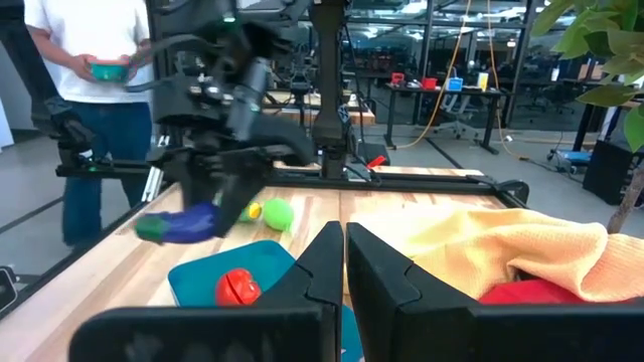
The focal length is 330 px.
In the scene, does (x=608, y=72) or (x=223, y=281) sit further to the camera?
(x=223, y=281)

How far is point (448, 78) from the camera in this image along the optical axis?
13.261 ft

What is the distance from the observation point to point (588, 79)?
351.8cm

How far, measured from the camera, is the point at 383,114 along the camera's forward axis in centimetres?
466.8

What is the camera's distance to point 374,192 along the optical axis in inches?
28.68

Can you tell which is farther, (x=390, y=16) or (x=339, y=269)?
(x=390, y=16)

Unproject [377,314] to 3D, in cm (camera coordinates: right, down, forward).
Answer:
(1.3, 2.9, 7.1)

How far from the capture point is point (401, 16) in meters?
4.266

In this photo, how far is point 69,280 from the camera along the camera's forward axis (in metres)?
0.416

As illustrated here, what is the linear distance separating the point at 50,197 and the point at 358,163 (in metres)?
2.933

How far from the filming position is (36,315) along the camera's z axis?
0.359 m

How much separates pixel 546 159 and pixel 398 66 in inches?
85.23

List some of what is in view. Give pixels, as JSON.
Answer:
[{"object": "person", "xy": [96, 60]}]

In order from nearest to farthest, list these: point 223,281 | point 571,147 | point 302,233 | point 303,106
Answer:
point 223,281, point 302,233, point 303,106, point 571,147

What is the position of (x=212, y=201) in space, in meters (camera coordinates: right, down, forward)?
(-0.105, 0.021, 0.325)

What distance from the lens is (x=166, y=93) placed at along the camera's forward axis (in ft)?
0.930

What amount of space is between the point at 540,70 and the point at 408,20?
1953 millimetres

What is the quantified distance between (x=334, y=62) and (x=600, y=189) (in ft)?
11.610
